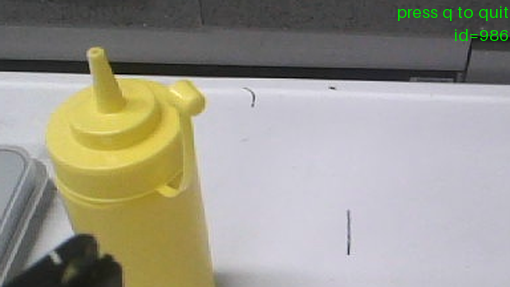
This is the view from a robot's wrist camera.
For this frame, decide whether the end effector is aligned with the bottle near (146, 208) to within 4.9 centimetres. No.
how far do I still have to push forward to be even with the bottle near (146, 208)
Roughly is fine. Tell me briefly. 15 centimetres in the pointing direction.
